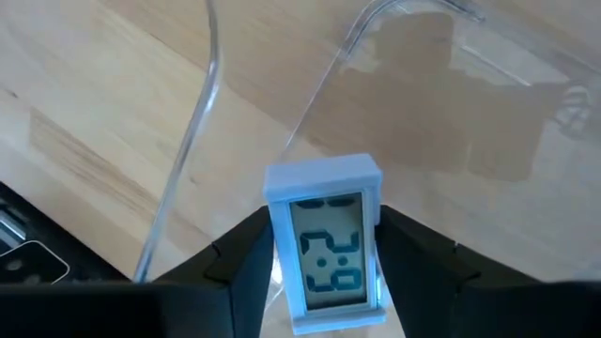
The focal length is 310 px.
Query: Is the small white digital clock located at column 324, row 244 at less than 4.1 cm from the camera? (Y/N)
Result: N
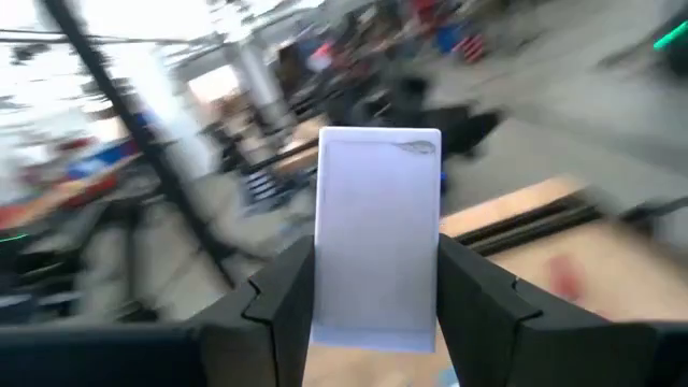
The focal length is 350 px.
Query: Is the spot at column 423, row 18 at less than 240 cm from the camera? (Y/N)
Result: N
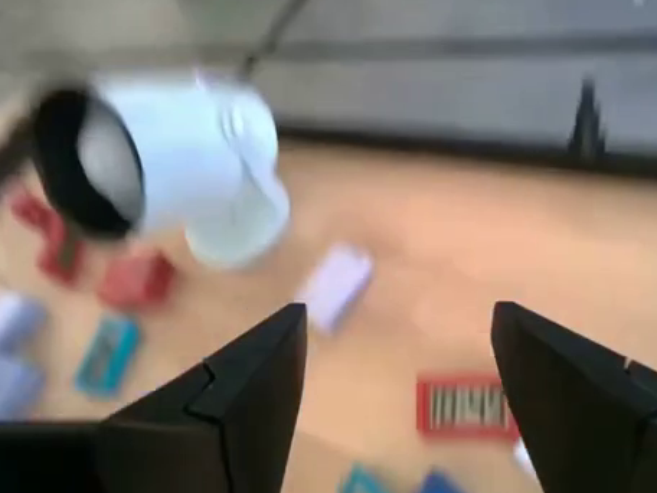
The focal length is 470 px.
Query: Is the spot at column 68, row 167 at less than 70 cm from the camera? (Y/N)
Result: Y
